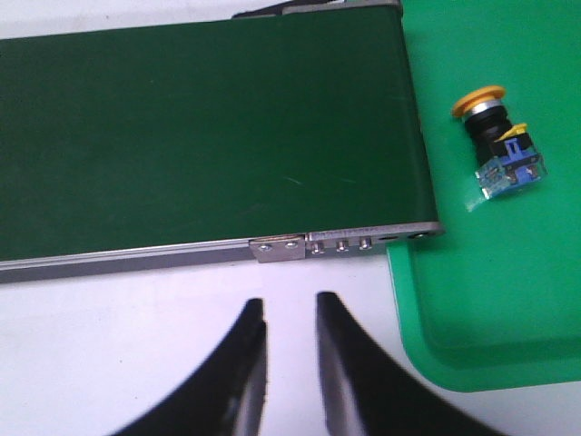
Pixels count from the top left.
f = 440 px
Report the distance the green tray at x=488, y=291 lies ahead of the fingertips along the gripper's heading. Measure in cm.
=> 14.9
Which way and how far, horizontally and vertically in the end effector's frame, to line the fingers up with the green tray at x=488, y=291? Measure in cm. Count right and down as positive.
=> (12.6, 7.9)
